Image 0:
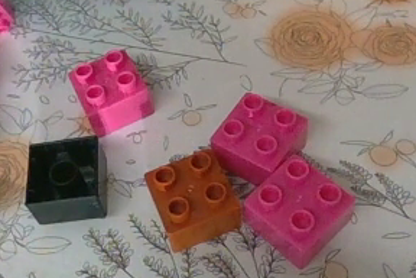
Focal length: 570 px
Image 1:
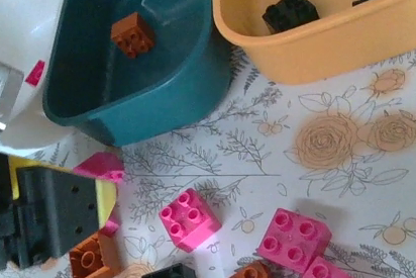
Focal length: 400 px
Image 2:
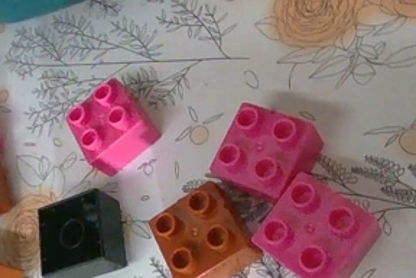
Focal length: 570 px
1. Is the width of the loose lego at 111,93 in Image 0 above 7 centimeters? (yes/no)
No
